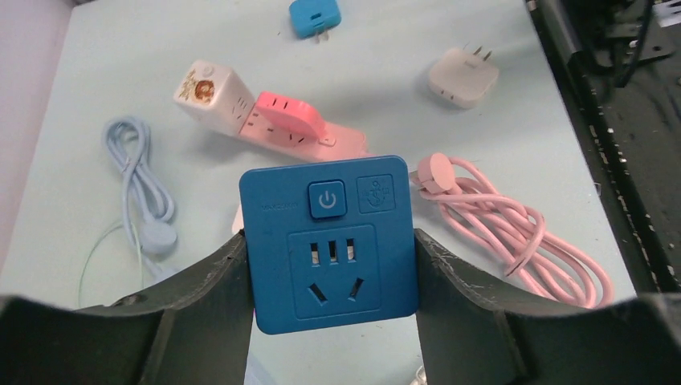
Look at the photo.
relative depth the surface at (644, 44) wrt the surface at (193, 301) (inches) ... 11
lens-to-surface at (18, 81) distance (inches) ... 20
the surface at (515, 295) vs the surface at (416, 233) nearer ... surface at (515, 295)
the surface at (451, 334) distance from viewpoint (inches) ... 4
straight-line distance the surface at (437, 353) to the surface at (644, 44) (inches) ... 16
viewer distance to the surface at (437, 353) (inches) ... 4
